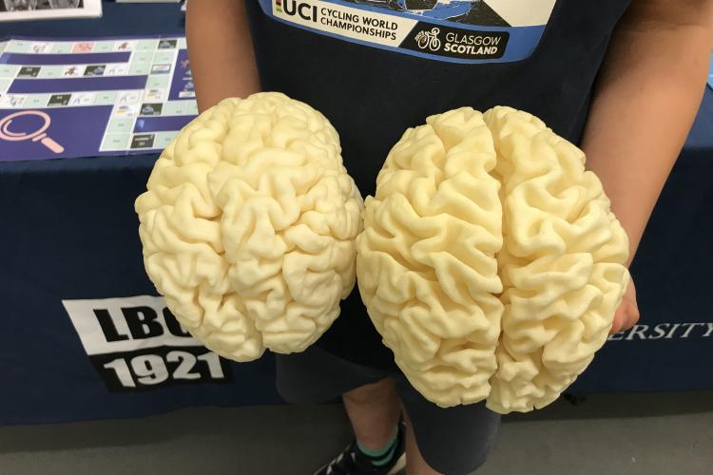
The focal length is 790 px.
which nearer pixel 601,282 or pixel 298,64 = pixel 601,282
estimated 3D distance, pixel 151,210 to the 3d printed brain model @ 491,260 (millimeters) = 194
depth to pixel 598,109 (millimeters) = 537
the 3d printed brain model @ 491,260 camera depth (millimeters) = 411
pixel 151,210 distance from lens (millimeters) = 450
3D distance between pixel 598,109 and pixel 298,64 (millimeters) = 206
